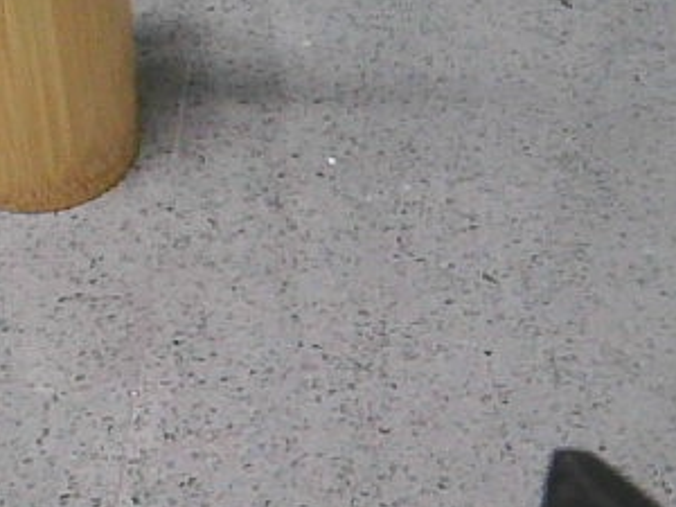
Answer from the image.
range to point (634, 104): 48.1 centimetres
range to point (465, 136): 46.0 centimetres
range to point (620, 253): 42.5 centimetres
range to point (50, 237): 40.4 centimetres
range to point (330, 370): 37.9 centimetres
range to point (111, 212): 41.5 centimetres
